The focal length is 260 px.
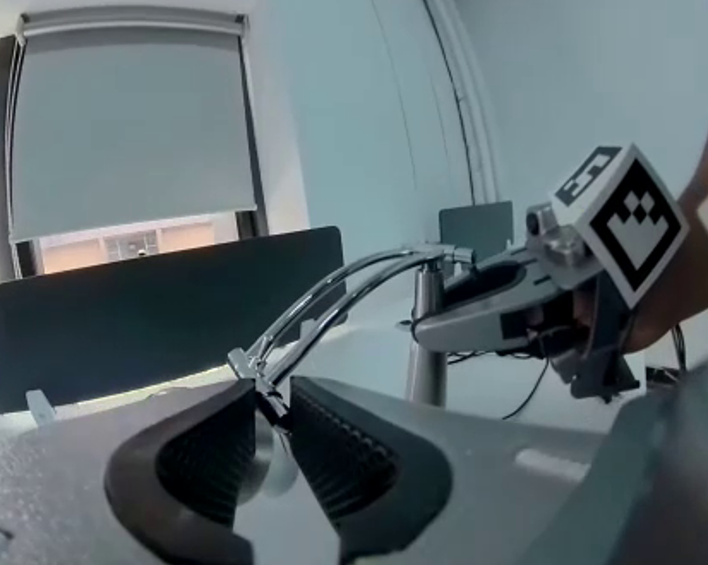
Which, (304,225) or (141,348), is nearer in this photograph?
(141,348)

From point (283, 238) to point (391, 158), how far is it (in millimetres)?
560

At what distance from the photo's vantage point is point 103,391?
30.1 centimetres

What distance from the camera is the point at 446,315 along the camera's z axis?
0.187m

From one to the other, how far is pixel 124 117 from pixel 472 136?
1509 mm

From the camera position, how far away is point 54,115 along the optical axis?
0.920 ft

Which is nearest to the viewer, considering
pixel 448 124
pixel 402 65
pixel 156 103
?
pixel 156 103

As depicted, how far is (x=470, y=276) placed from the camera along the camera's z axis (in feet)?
0.749

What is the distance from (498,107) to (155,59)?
1669mm

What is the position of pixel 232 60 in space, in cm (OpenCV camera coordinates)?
(-35.3, -72.8, 59.8)

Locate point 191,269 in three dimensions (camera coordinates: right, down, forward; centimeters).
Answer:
(-27.5, -1.8, 38.3)

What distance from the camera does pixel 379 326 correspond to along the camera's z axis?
2.163ft

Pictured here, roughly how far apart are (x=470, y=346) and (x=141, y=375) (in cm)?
48.6

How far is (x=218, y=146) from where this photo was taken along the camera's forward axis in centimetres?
62.8

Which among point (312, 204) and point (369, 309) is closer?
point (312, 204)

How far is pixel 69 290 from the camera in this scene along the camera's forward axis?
25.0cm

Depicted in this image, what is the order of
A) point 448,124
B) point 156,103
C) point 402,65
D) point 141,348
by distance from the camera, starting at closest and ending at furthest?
point 141,348, point 156,103, point 402,65, point 448,124

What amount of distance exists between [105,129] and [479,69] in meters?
1.813

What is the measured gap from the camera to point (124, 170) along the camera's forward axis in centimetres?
45.0

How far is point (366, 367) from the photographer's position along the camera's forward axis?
1.612ft

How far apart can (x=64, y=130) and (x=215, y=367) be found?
2.329ft

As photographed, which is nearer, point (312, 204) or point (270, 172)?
point (312, 204)

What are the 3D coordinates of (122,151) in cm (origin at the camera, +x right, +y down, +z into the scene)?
(-57.7, -33.7, 43.7)
